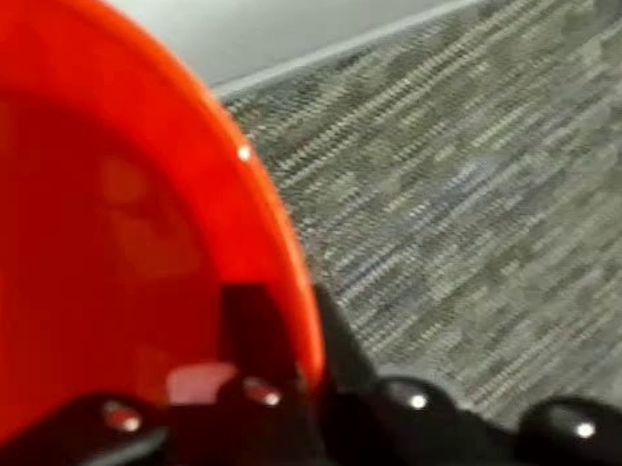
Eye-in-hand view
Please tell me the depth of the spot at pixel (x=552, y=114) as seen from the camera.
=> 176.7 centimetres
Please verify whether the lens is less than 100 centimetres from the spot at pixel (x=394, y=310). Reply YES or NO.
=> NO
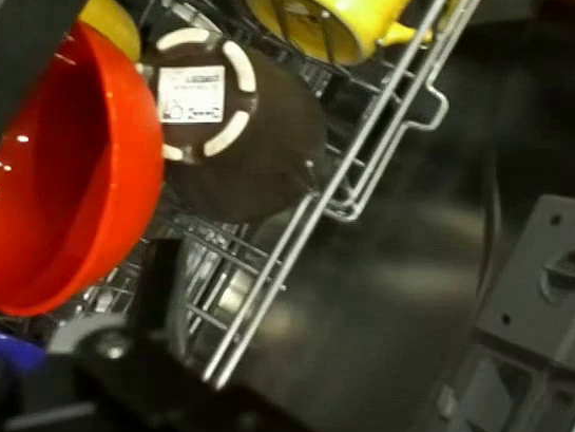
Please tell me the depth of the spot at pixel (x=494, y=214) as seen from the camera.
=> 58.5 centimetres
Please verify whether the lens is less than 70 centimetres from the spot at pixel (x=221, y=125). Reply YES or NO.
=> YES
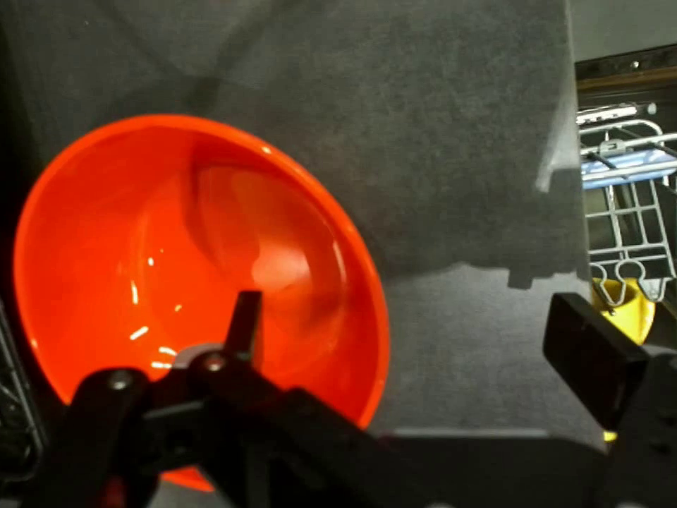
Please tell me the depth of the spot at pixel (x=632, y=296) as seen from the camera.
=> 37.2 centimetres
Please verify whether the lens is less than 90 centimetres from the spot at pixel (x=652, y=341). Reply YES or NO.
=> YES
